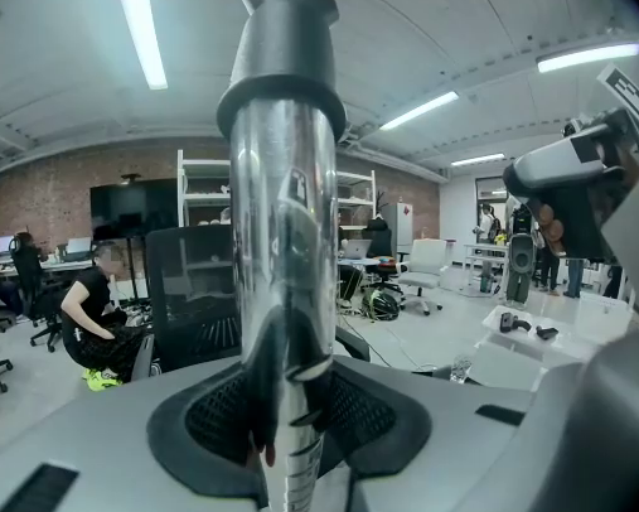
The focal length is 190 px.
how far is it pixel 434,122 to pixel 416,114
[feet]
Answer:
4.6 ft
Is pixel 392,133 or pixel 372,327 the nearer one?
Answer:
pixel 372,327
Give me the range from the camera to pixel 420,309. [feet]
Answer:
8.4 ft
Work out how far pixel 434,122 is from the camera's viewpoint. [feet]
Answer:
10.7 ft
Need depth of pixel 115,295 from the camera. [feet]
Answer:
6.3 ft
Estimate depth: pixel 429,230. [feet]
Answer:
19.7 ft
Find the distance between pixel 416,114 and the camera. [feet]
Answer:
7.7 ft
Quick check: how far is pixel 429,230 from pixel 420,309? [feet]
Answer:
14.3 ft
